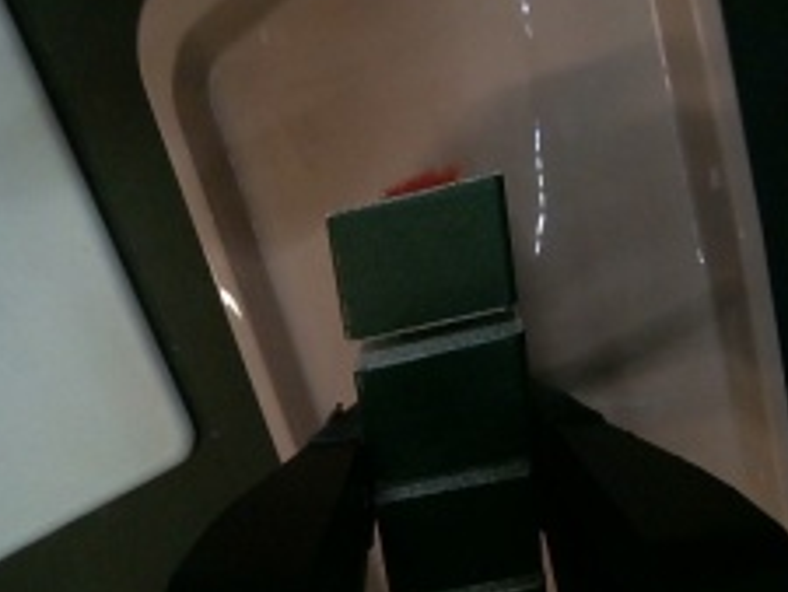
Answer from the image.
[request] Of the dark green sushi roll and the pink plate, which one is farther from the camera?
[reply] pink plate
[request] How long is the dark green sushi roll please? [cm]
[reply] 3.5
